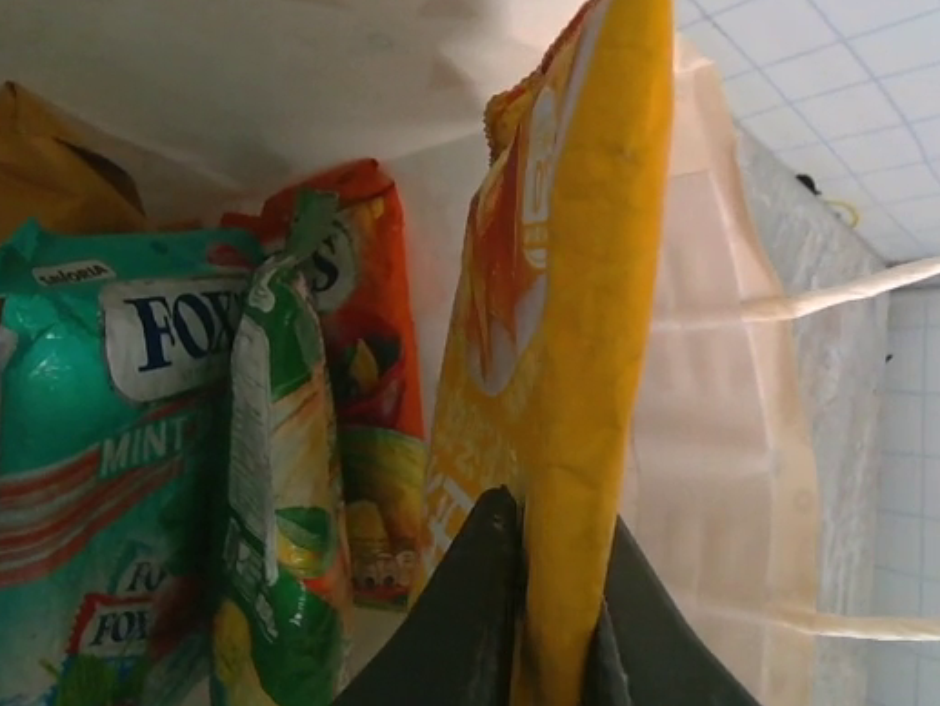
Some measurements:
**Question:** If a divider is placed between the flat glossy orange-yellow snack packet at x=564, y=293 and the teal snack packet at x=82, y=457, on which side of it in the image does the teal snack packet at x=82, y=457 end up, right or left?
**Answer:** left

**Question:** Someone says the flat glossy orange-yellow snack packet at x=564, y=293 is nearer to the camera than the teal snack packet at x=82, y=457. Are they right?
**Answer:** yes

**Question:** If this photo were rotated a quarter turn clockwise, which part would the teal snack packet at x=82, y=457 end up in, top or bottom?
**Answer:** top

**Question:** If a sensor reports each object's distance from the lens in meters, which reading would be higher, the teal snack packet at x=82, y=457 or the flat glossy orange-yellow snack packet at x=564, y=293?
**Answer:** the teal snack packet

